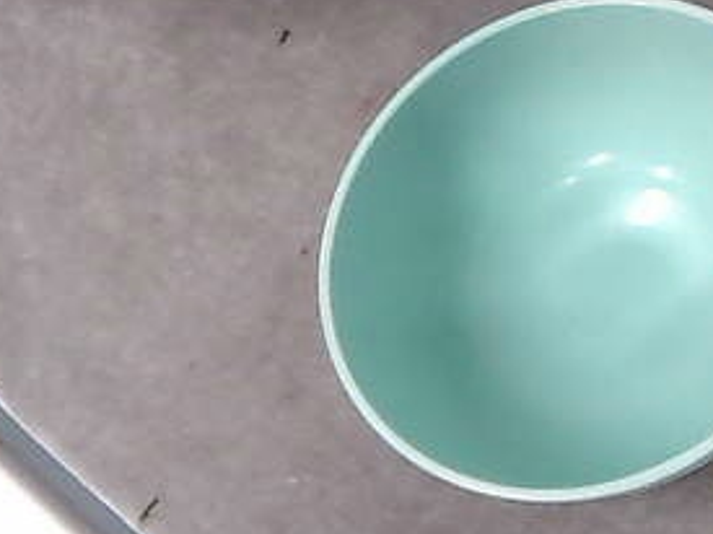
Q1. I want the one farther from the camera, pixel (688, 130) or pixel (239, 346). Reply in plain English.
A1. Pixel (239, 346), I'd say.

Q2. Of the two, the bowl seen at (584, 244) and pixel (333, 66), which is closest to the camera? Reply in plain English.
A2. Pretty sure it's the bowl seen at (584, 244).

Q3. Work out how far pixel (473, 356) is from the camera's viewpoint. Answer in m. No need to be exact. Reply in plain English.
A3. Depth: 0.31 m.

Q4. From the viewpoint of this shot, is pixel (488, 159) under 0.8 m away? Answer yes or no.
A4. Yes.

